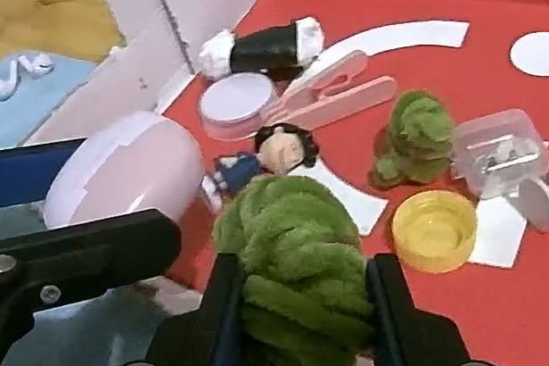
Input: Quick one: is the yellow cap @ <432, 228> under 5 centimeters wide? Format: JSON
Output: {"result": true}
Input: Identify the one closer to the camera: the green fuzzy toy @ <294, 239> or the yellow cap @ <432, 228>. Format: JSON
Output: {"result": "green fuzzy toy"}
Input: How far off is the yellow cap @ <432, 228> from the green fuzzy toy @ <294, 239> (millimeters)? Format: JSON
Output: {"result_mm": 93}
